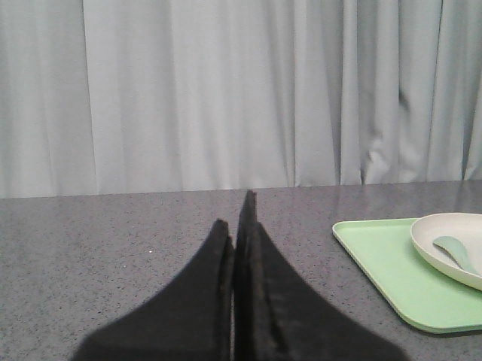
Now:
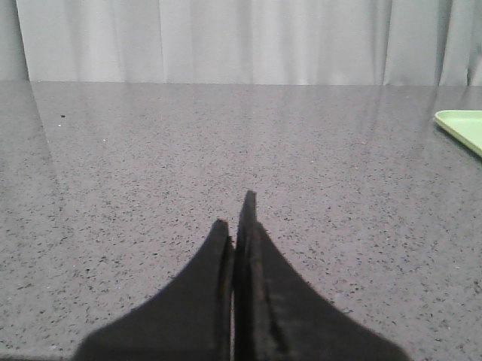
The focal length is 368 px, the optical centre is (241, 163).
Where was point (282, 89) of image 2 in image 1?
[209, 195]
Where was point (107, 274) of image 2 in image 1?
out of view
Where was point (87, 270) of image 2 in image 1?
out of view
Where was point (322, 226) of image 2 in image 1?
out of view
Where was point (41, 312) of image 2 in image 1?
out of view
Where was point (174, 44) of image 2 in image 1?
[106, 159]
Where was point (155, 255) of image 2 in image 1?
out of view
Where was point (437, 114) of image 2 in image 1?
[334, 227]
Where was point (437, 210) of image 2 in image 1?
hidden
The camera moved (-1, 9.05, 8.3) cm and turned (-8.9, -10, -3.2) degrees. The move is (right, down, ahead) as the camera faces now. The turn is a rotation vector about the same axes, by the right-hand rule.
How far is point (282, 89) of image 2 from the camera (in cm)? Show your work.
Same point in image 1: (209, 195)
Lens distortion: small
With the camera's turn undone = (209, 195) rotated by (8.9, 10, 3.2) degrees = (273, 138)
Parallax in y = 138 − 89 = 49 px
Pixels from centre = 138 − 163 = -25 px
Depth = (focal length × move down − pixels from centre × move ahead) / parallax = (368 × 9.05 − (-25) × 8.3) / 49 = (3330.4 − (-207.5)) / 49 = 3537.9 / 49 = 72.2 cm
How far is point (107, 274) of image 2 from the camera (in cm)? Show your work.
Same point in image 1: out of view, so can't triangulate
Estimated depth ≈ 23.7 cm
